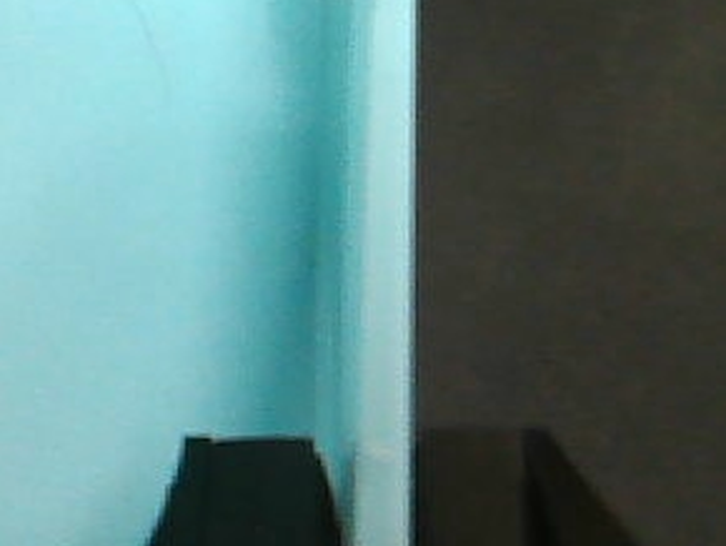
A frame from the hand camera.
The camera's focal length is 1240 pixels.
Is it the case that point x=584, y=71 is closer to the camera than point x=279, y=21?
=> No.
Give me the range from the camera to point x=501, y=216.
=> 604mm.
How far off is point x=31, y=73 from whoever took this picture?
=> 218mm.
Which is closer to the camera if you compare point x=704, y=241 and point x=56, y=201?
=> Point x=56, y=201.
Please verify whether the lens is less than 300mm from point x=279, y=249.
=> Yes.
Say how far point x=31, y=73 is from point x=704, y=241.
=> 366mm.
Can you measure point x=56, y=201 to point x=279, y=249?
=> 39mm.
